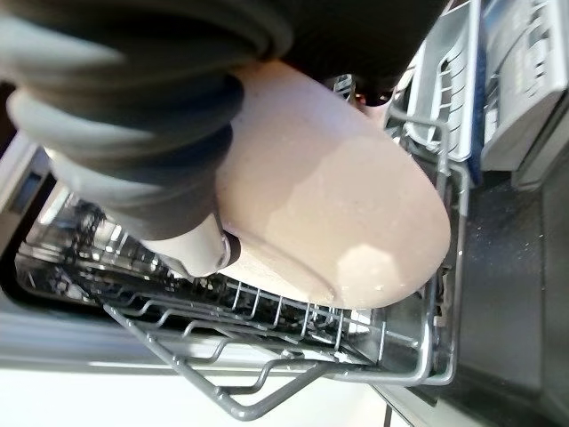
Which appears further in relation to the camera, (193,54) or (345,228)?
(345,228)

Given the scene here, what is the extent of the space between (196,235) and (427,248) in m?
0.102

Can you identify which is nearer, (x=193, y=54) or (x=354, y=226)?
(x=193, y=54)

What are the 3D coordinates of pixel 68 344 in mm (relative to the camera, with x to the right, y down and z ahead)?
(-157, 91, 219)

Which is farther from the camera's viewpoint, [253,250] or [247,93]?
[253,250]

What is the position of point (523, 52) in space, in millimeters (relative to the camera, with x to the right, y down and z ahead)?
(233, -161, 257)

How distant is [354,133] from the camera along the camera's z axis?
91 millimetres

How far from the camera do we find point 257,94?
0.272 feet

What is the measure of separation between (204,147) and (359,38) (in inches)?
1.92

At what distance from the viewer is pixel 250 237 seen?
0.375ft

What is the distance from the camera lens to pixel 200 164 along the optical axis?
6.2 cm

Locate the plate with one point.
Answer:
(338, 213)

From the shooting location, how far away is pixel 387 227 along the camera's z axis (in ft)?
0.389

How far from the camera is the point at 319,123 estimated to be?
0.293ft

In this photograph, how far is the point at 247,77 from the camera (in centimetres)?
7.4

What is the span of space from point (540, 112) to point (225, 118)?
0.306 m

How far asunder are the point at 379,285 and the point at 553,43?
260mm

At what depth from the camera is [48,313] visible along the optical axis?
0.702 feet
